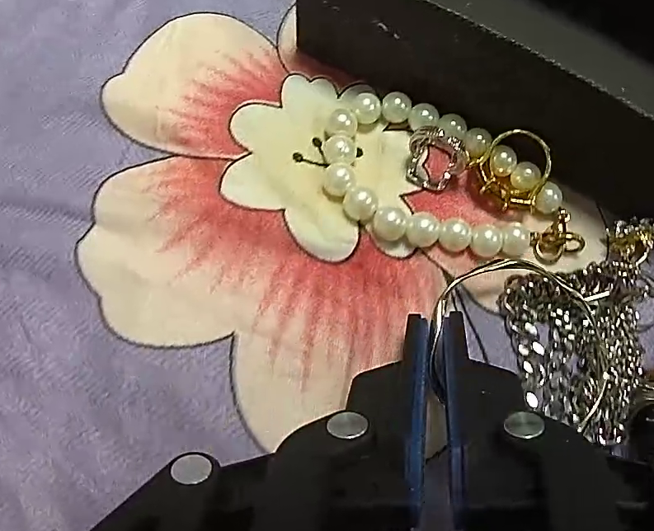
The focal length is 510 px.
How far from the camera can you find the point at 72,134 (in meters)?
0.147

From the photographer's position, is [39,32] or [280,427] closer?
[280,427]

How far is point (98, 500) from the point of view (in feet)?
0.376

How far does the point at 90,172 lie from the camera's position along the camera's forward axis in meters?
0.143

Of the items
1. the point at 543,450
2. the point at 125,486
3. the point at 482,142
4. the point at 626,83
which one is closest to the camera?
the point at 543,450

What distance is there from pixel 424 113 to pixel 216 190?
0.067 metres

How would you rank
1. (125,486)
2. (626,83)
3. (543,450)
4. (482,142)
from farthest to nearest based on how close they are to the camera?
(626,83), (482,142), (125,486), (543,450)

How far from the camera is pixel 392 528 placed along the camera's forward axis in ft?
0.233

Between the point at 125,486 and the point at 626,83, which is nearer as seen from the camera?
the point at 125,486

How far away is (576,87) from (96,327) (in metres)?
0.146

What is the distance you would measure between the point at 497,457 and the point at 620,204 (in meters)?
0.108

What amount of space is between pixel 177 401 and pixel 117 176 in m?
0.067

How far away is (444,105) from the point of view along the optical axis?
0.151m

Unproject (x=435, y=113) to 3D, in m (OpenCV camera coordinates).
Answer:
(0.033, -0.047, 0.149)

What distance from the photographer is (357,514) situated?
0.071 metres

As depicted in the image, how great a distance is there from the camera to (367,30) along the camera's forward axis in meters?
0.142

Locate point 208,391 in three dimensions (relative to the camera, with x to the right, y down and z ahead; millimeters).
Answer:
(-31, 33, 126)

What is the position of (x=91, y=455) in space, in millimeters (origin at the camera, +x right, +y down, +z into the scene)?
(-64, 51, 119)

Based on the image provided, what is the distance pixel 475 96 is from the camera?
5.52 inches

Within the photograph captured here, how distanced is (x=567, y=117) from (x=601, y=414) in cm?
8.7

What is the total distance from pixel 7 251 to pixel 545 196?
16.7 centimetres

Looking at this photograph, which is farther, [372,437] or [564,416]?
[564,416]

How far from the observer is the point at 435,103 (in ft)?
0.499
